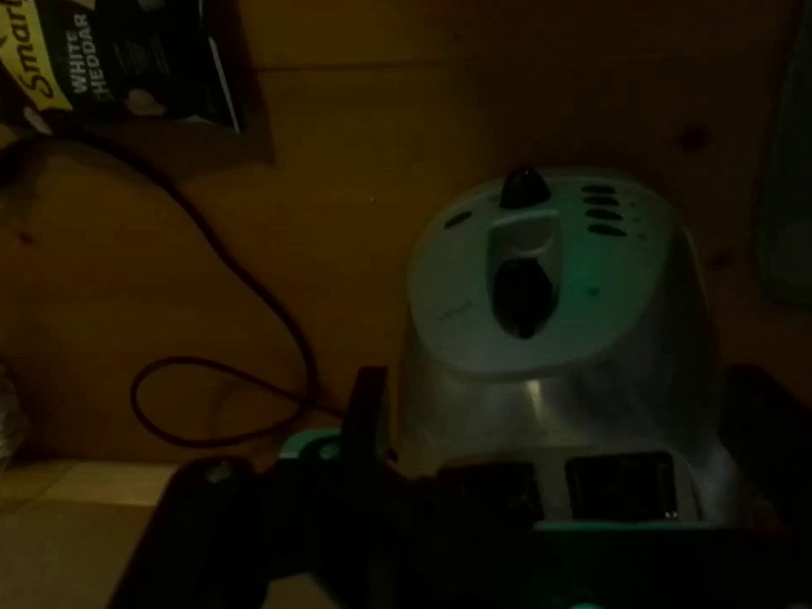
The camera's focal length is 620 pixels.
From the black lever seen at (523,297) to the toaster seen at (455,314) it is 35 millimetres.
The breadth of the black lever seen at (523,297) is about 23 millimetres.
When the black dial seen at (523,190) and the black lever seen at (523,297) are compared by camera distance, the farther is the black dial.
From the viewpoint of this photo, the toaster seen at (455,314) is 245 millimetres away.
